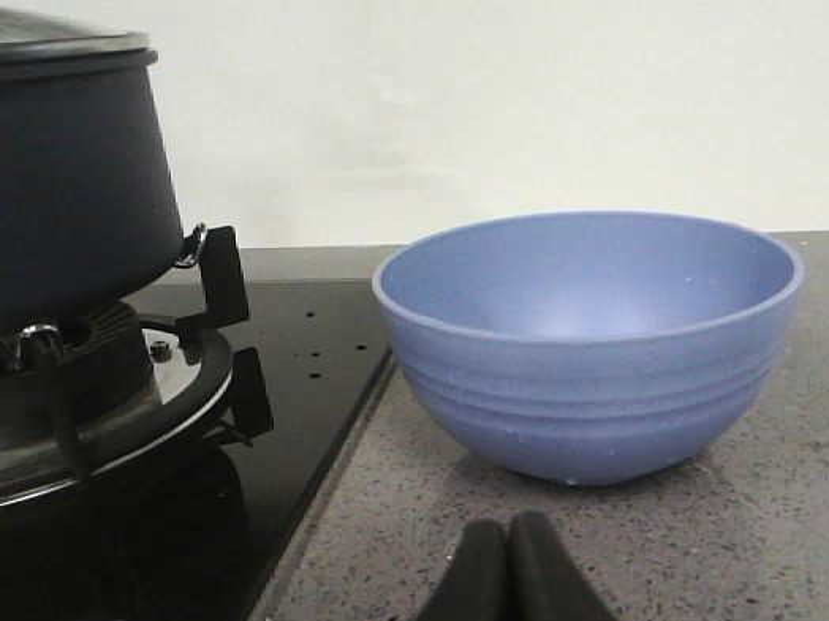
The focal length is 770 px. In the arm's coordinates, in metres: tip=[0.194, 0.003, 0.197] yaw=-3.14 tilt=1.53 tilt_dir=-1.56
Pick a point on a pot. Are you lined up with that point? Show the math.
Pot: pixel (71, 176)
Spot straight below the gripper: below the picture
Gap right in the picture: about -0.146 m
Gap up in the picture: about 0.176 m
Picture right, in the arm's axes = (cos(yaw), sin(yaw)) = (cos(-3.14), sin(-3.14)) = (-1.000, -0.002)
Picture up, in the arm's axes = (-sin(yaw), cos(yaw)) = (0.002, -1.000)
Move = gap right * picture right + gap up * picture up = -0.146 * (-1.000, -0.002) + 0.176 * (0.002, -1.000) = (0.146, -0.176) m
New position = tip + move = (0.194, 0.003) + (0.146, -0.176) = (0.340, -0.173) m
Length of the move = sqrt(0.146^2 + (-0.176)^2) = 0.229 m
Lined up (within 0.02 m)? 0.229 >= 0.02, so no
